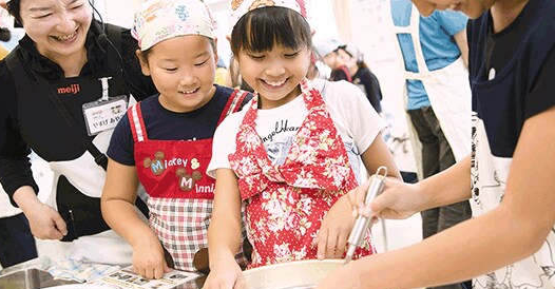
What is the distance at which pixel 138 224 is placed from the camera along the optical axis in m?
1.27

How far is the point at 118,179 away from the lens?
4.30 ft

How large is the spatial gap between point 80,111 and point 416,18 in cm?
153

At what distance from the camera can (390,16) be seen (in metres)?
2.63

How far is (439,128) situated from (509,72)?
193 centimetres

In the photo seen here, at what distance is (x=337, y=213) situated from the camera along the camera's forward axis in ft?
3.35

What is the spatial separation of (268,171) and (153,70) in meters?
0.36

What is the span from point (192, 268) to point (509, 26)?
81cm

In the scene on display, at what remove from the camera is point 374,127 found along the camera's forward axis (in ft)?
3.75

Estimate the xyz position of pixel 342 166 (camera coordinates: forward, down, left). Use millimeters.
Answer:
(1098, 41, -123)

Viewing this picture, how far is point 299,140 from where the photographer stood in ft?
3.65

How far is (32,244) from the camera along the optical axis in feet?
11.3

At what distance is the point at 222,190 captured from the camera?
3.78 ft

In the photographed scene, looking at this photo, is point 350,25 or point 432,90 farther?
point 350,25

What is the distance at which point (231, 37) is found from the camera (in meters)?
1.13

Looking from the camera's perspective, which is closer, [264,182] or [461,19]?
[264,182]

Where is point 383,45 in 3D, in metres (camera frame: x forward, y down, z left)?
(5.14, -0.87, -0.94)

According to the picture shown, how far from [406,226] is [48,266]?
3152 millimetres

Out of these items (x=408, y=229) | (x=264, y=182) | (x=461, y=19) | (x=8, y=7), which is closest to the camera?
(x=264, y=182)

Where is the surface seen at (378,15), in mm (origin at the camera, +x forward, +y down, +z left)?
(5128, -1144, -891)

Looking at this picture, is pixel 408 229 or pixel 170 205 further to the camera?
pixel 408 229

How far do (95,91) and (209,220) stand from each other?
0.46 meters

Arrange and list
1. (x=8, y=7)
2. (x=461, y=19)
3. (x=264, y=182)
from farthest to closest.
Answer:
(x=461, y=19) > (x=8, y=7) > (x=264, y=182)
